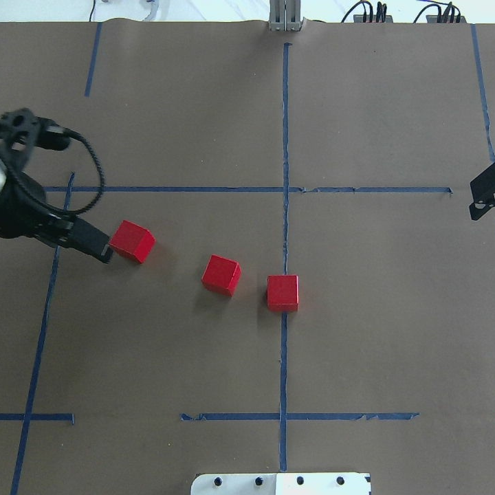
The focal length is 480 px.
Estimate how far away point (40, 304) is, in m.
0.819
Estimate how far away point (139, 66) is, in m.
0.993
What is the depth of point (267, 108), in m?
0.964
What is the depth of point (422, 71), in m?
0.995
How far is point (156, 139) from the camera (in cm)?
93.3
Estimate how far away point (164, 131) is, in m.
0.940
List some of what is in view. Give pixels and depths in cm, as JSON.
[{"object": "aluminium frame post", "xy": [284, 15], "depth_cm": 99.0}]
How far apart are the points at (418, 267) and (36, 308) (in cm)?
66.0
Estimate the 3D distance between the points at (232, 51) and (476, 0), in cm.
64.8
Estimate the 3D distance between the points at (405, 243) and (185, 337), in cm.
41.6
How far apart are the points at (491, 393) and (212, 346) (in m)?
0.459
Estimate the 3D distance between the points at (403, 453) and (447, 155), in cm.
54.5
